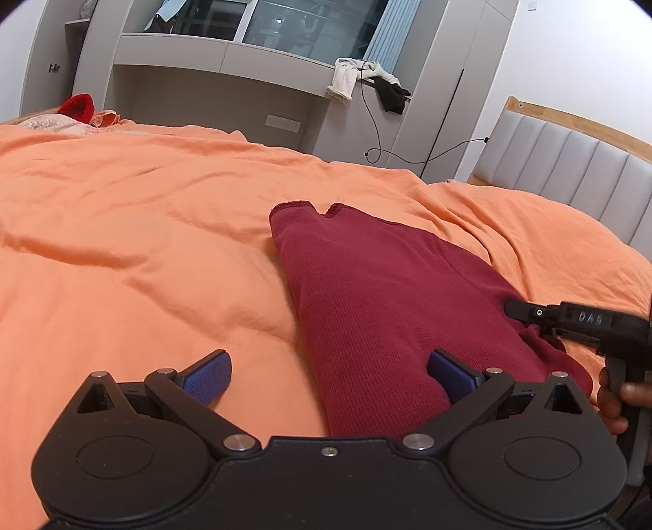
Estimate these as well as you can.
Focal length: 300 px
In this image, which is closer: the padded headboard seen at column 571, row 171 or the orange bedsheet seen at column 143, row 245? orange bedsheet
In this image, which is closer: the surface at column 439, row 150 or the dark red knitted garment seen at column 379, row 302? dark red knitted garment seen at column 379, row 302
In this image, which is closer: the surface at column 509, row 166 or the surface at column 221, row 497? surface at column 221, row 497
